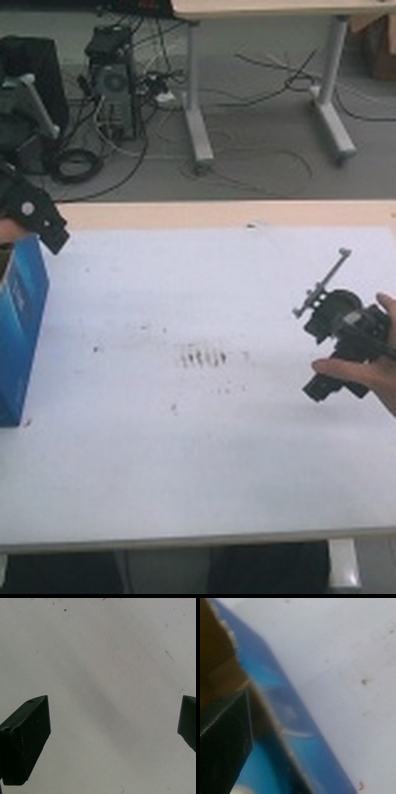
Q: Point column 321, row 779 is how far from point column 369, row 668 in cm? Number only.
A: 18.1
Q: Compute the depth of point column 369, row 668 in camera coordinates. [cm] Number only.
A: 34.9
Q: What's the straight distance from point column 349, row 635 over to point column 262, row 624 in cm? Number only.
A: 12.3
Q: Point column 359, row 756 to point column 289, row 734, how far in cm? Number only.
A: 16.5
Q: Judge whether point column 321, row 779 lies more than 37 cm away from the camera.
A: no
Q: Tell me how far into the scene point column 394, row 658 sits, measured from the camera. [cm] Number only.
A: 34.2
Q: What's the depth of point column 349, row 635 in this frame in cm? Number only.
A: 35.7
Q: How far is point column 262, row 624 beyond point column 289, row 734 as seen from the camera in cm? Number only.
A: 17.4
